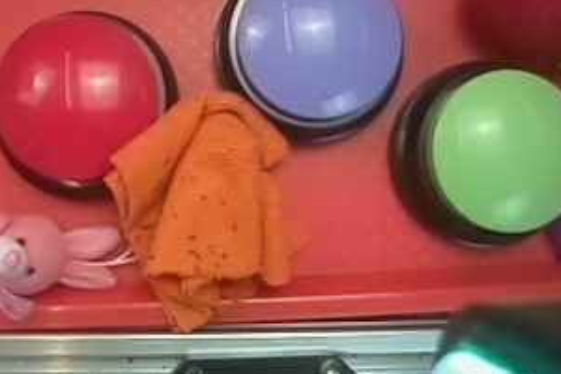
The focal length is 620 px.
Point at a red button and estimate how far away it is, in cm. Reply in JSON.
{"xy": [71, 98], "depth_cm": 26.6}
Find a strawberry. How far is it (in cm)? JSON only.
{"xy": [526, 4], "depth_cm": 25.9}
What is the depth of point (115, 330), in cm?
28.9
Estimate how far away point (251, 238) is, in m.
0.264
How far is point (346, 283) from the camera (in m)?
0.290
